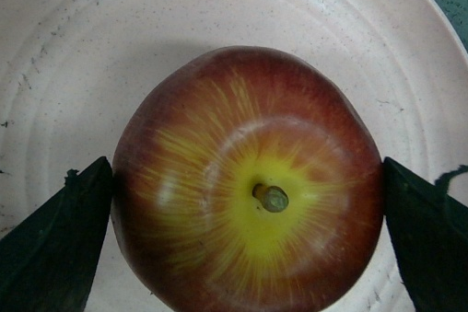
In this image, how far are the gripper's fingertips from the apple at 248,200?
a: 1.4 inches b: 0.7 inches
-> b
